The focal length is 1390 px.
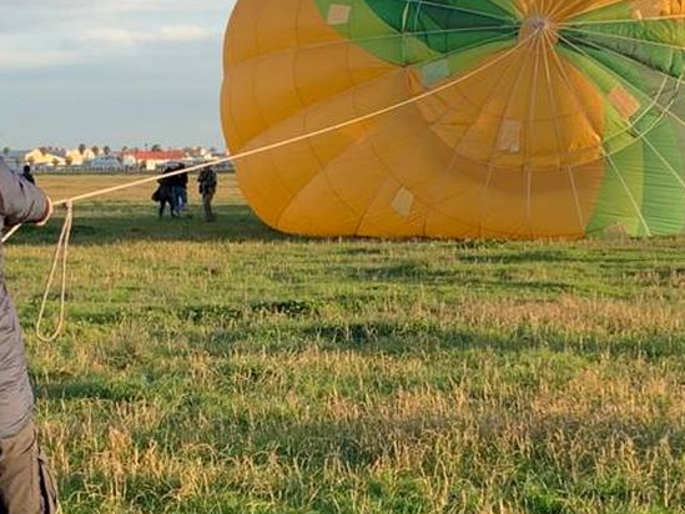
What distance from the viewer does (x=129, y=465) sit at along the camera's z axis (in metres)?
6.31

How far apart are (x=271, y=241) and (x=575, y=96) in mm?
5730

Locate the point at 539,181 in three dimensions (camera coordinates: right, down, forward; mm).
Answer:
(2497, -956, 17573)

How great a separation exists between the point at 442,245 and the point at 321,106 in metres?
2.41

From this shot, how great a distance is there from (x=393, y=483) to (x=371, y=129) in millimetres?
12176

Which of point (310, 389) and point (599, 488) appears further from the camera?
point (310, 389)

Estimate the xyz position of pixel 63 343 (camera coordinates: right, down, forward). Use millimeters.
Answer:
(-2123, 660, 10641)

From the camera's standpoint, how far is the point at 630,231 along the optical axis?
57.8 feet

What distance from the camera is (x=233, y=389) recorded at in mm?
8467

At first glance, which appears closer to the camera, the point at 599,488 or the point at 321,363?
the point at 599,488

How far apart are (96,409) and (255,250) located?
11365 millimetres

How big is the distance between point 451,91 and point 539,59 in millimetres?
1161

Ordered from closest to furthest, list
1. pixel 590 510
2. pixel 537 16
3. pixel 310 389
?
pixel 590 510 → pixel 310 389 → pixel 537 16

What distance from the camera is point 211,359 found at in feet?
31.4

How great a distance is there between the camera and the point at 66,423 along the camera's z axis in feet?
24.0

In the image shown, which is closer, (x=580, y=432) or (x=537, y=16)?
(x=580, y=432)

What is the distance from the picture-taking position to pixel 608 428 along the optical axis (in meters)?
6.90

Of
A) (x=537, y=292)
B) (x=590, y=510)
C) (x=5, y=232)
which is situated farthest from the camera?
(x=537, y=292)

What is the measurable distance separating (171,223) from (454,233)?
9874 mm

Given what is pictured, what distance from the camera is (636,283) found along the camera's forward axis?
1392 cm

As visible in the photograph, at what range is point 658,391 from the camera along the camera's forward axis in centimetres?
787

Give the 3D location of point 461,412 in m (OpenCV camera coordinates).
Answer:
(0.63, 0.82, 7.34)

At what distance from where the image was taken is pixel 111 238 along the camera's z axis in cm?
2253
